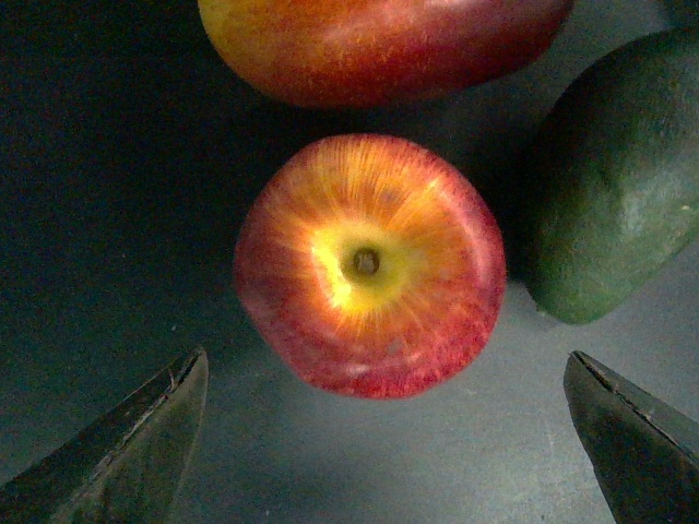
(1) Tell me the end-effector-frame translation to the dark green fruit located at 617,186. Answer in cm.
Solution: 7 centimeters right, 3 centimeters up, 4 centimeters forward
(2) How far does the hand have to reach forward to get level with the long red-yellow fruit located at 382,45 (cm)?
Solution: Roughly 5 centimeters
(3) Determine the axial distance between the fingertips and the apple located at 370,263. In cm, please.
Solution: Roughly 2 centimeters
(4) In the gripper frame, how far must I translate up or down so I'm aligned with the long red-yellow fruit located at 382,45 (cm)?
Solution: 6 centimeters up
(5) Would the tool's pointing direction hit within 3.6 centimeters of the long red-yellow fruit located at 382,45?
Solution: Nope
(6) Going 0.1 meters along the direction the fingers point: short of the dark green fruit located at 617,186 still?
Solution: Nope
